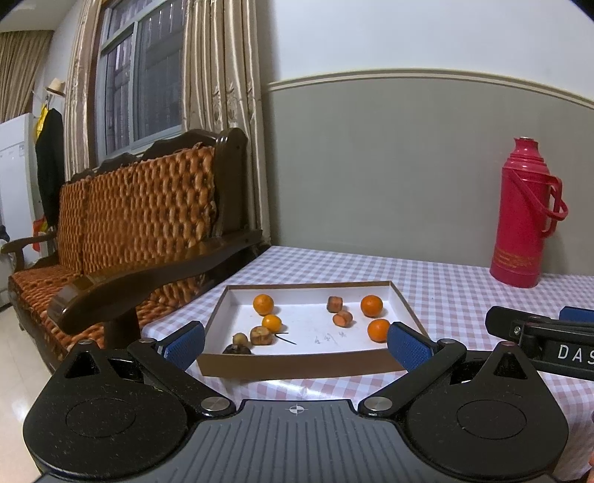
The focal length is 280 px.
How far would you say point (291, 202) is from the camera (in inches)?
35.47

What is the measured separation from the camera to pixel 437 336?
1.359 ft

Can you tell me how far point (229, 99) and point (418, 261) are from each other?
78.8 centimetres

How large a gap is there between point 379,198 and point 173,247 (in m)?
0.659

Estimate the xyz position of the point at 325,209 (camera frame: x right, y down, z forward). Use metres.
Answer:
(0.090, -0.146, 0.859)

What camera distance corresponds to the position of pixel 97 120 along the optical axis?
1.402m

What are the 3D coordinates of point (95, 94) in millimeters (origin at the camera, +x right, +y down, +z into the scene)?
(-1438, -1157, 1331)

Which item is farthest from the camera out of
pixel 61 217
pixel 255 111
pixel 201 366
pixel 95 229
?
pixel 61 217

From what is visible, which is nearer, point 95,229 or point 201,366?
point 201,366

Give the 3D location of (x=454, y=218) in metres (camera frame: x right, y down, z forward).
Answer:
(0.448, -0.109, 0.694)

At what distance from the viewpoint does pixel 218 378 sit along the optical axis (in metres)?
0.358

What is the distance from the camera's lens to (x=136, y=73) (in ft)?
3.763

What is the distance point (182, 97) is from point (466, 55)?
3.166 feet

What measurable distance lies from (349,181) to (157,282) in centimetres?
59.3

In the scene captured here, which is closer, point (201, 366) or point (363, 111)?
point (201, 366)

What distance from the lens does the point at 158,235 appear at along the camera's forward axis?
873 mm

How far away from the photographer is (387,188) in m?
0.756

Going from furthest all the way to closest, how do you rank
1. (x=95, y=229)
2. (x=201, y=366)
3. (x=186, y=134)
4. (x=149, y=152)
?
1. (x=95, y=229)
2. (x=149, y=152)
3. (x=186, y=134)
4. (x=201, y=366)

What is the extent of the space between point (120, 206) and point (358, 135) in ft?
3.197

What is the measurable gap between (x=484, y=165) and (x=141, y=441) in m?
0.843

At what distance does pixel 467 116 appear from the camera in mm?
587

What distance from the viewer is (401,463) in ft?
0.132

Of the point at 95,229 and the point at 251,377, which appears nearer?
the point at 251,377
